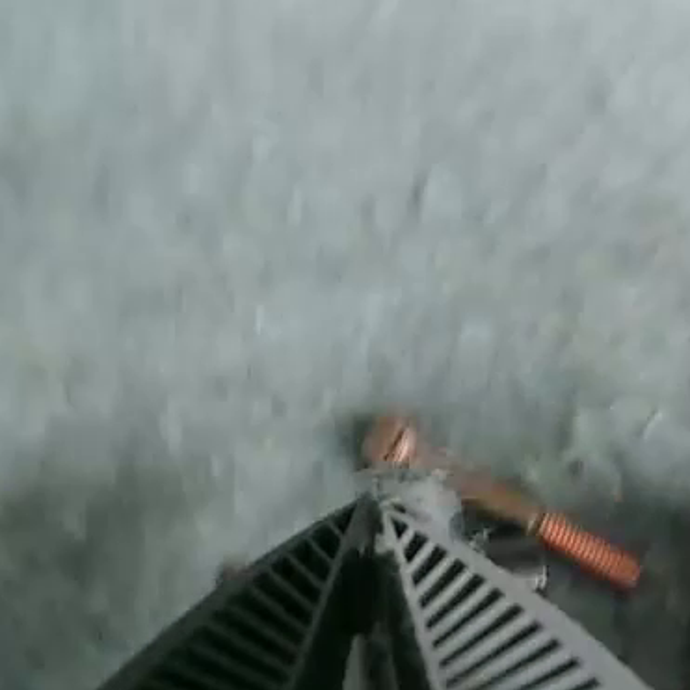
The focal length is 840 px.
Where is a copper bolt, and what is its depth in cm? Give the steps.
Position in the image: (391, 443)
Edge pixels: (368, 431), (639, 564)
Apparent span = √((639 - 368)² + (564 - 431)²) = 302 px
True span ≈ 7.3 cm
Depth = focal length · true span / apparent span = 840 · 7.3 / 302 = 20.3 cm
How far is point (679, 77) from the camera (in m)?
0.30
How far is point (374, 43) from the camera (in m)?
0.30
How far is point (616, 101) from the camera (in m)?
0.29
